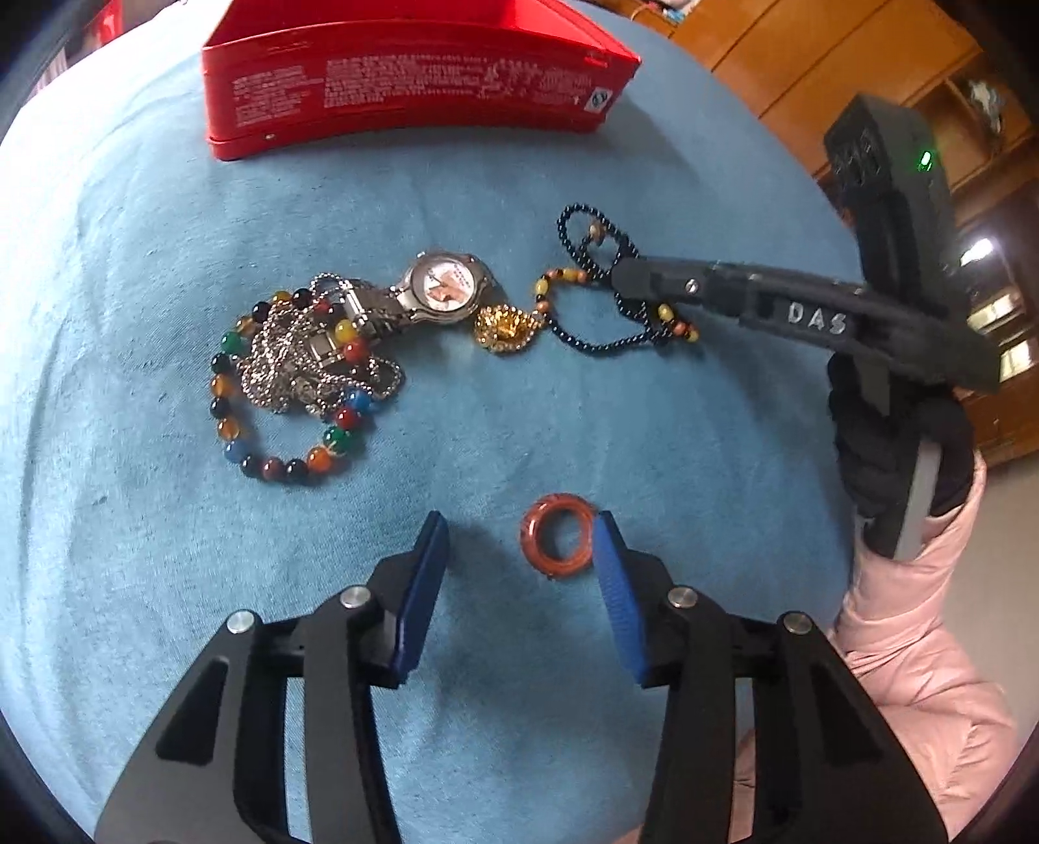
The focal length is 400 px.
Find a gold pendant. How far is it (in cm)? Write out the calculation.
Position in the image: (503, 326)
Opposite edges: (475, 319), (532, 339)
Size in the image = √((532 − 475)² + (339 − 319)²) = 60 px
Physical size ≈ 2.3 cm
Depth = focal length × physical size ÷ size in the image = 400 × 2.3 ÷ 60 = 15.3 cm
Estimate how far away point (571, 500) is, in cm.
13.8
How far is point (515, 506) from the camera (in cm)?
13.4
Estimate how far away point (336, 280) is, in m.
0.13
